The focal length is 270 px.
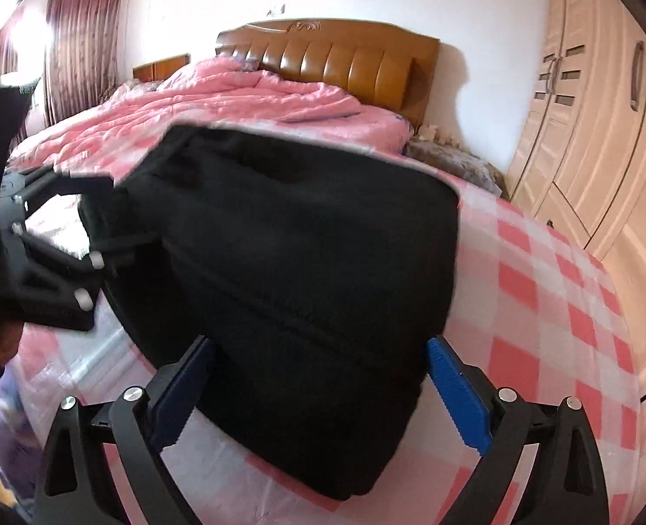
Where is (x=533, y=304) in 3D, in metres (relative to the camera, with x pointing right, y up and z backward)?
(0.221, -0.042, -0.214)

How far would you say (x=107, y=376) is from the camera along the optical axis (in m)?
0.13

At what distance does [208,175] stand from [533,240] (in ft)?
1.37

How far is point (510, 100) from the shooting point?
1.07 m

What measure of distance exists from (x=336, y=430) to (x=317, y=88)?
1563mm

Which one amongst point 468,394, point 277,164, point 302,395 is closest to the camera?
point 468,394

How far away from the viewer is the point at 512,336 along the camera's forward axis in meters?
0.18

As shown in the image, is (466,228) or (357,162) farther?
(466,228)

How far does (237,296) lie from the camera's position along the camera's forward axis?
0.12 m

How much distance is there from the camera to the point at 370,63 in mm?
1254

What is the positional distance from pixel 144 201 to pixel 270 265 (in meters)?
0.12

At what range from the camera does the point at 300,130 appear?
0.50m

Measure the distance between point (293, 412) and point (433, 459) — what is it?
0.331 ft

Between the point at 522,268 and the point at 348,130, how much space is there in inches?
34.62

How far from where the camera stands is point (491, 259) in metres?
0.26

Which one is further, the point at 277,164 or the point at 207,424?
the point at 277,164

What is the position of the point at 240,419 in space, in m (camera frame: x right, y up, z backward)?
(-0.036, -0.068, -0.098)

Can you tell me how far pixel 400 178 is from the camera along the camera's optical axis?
0.22 meters

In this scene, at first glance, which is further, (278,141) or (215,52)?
(215,52)

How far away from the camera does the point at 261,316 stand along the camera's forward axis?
4.39 inches

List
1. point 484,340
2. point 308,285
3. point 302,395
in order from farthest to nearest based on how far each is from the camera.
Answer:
point 484,340 > point 308,285 > point 302,395

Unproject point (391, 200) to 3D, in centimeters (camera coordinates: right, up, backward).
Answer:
(5.1, 4.7, -19.3)

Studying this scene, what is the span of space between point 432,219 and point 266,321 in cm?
13.9
